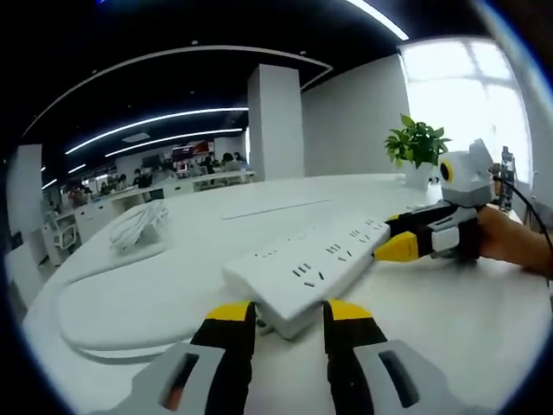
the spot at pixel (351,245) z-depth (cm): 16.8
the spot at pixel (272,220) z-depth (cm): 33.8
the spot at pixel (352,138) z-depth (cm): 263.5
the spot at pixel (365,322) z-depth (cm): 7.5
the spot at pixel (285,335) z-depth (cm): 9.9
